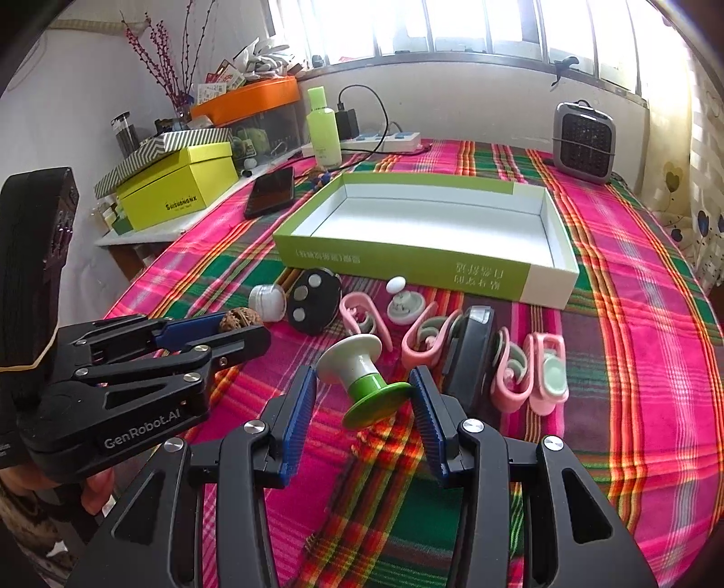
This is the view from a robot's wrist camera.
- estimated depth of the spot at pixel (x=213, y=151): 18 inches
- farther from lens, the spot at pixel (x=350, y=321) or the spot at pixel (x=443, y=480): The spot at pixel (x=350, y=321)
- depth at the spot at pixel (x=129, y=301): 11 inches
